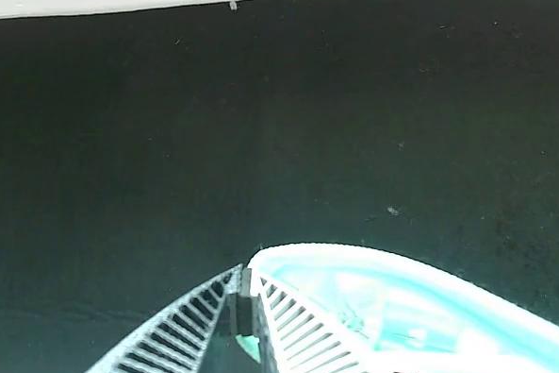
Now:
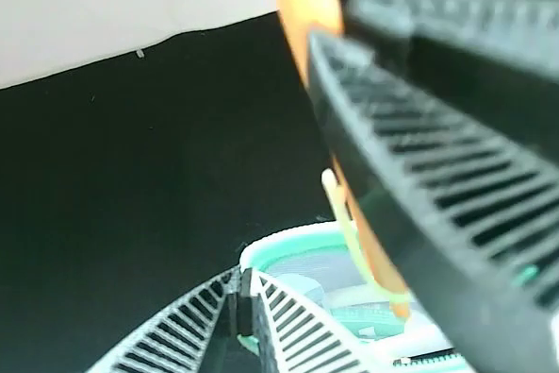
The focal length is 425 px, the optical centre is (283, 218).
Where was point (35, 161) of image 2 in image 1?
[105, 96]
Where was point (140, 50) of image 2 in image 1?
[234, 2]
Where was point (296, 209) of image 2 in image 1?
[368, 195]
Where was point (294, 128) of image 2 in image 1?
[381, 113]
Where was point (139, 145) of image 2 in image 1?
[216, 100]
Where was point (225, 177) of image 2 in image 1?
[300, 149]
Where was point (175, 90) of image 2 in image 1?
[263, 50]
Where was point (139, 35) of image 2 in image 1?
out of view
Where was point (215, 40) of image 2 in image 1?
[314, 6]
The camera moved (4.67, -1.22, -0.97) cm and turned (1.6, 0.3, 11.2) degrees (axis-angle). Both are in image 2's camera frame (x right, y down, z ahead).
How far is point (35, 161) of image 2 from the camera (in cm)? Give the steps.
Match in image 1: (105, 96)
Lens distortion: small
Corrected for the turn = (105, 96) rotated by (-1.6, -0.3, -11.2) degrees = (84, 145)
Shift in x = 84 − 35 = 49 px
Pixels from centre = 84 − 283 = -199 px
Depth = (focal length × move right − pixels from centre × move ahead) / shift = (425 × 4.67 − (-199) × (-0.97)) / 49 = (1984.75 − 193.03) / 49 = 1791.72 / 49 = 36.6 cm
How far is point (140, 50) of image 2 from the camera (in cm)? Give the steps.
Match in image 1: (234, 2)
Lens distortion: small
Corrected for the turn = (234, 2) rotated by (-1.6, -0.3, -11.2) degrees = (193, 30)
Shift in x = 193 − 140 = 53 px
Pixels from centre = 193 − 283 = -90 px
Depth = (focal length × move right − pixels from centre × move ahead) / shift = (425 × 4.67 − (-90) × (-0.97)) / 53 = (1984.75 − 87.3) / 53 = 1897.45 / 53 = 35.8 cm
